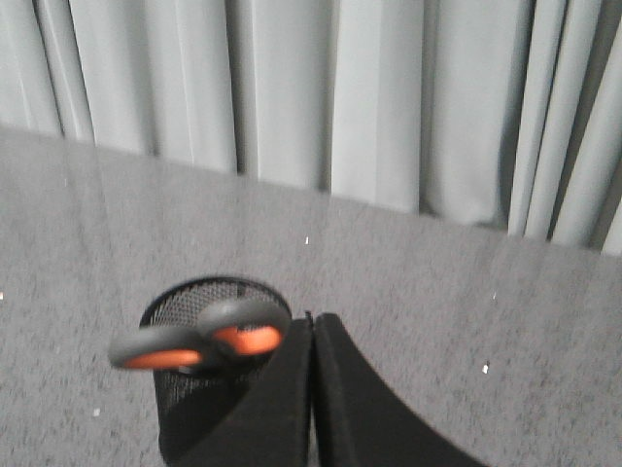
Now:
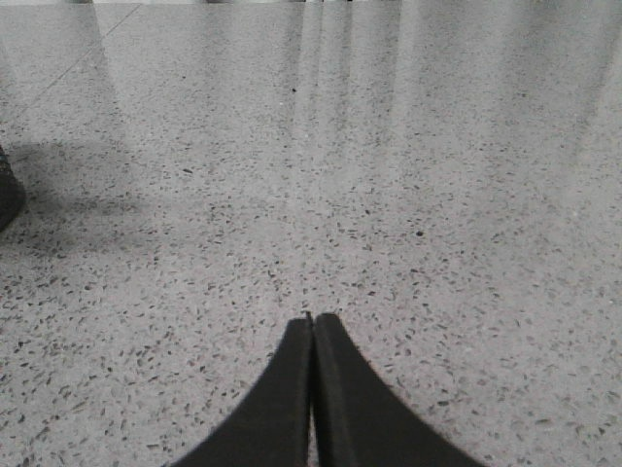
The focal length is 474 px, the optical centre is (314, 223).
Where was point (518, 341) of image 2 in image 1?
out of view
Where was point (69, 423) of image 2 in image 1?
out of view
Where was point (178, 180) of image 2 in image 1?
hidden
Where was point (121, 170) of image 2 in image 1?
hidden
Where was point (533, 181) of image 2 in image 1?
out of view
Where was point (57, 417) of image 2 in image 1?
out of view
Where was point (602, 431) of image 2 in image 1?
out of view
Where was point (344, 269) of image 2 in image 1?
out of view
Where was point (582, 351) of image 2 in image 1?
out of view
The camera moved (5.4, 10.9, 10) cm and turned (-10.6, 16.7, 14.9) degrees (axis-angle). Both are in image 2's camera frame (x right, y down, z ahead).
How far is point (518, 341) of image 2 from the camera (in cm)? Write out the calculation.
In image 1: out of view, so can't triangulate
Estimated depth: about 16.6 cm
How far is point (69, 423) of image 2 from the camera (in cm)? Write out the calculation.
In image 1: out of view, so can't triangulate
Estimated depth: about 14.5 cm
